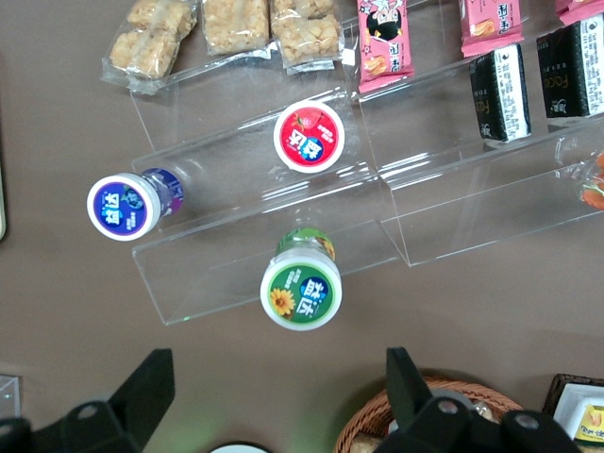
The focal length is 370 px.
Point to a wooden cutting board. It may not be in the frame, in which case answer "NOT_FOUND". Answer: NOT_FOUND
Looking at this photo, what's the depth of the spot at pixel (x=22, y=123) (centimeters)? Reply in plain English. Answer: 45.2 cm.
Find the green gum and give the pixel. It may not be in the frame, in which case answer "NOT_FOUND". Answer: (x=302, y=288)
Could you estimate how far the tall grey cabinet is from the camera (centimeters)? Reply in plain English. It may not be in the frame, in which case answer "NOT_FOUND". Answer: NOT_FOUND
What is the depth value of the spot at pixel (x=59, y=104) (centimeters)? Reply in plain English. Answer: Estimated at 44.5 cm.
